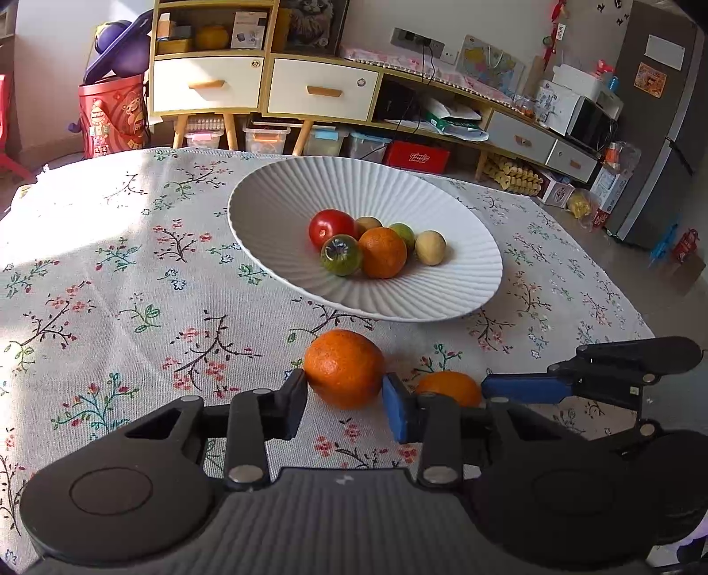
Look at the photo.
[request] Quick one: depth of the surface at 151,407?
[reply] I'd estimate 14.4 cm.
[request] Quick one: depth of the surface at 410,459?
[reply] I'd estimate 15.7 cm.
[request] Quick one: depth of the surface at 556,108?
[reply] I'd estimate 122.2 cm.
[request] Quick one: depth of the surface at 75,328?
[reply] I'd estimate 15.6 cm.
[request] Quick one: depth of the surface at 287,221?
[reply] I'd estimate 24.7 cm.
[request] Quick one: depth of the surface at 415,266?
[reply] I'd estimate 25.2 cm.
